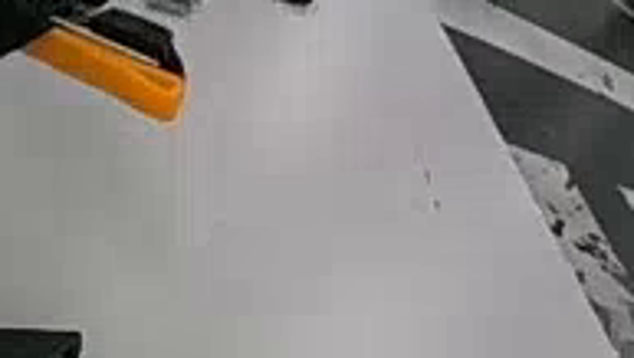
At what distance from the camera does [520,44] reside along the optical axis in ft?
11.66

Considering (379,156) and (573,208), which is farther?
(573,208)

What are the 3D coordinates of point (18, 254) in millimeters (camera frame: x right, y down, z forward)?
(-143, 36, 350)

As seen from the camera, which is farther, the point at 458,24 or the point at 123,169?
the point at 458,24

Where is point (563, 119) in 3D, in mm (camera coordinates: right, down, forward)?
(1084, -263, 3091)

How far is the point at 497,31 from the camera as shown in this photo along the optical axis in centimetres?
350.7

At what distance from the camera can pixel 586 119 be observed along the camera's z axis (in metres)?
3.25

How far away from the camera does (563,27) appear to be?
4208 millimetres

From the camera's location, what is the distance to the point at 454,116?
71.8 cm

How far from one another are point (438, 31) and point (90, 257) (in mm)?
607

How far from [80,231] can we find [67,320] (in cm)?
5.6

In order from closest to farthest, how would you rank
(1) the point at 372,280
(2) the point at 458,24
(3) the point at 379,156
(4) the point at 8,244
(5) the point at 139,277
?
(4) the point at 8,244 < (5) the point at 139,277 < (1) the point at 372,280 < (3) the point at 379,156 < (2) the point at 458,24

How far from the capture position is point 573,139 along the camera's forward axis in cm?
298.3

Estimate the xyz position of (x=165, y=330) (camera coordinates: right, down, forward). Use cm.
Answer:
(-7.5, 7.5, 36.5)

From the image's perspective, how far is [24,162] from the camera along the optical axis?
393 millimetres

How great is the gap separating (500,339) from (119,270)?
268 millimetres

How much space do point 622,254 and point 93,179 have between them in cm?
236.7

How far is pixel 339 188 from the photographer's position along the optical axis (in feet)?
1.74

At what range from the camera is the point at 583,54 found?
405.1cm

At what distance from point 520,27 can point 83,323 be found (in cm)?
371.2

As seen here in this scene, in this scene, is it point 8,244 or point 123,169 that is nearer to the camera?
point 8,244

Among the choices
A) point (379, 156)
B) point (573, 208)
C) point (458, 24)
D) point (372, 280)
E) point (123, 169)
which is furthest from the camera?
point (458, 24)

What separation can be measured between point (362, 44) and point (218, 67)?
216mm
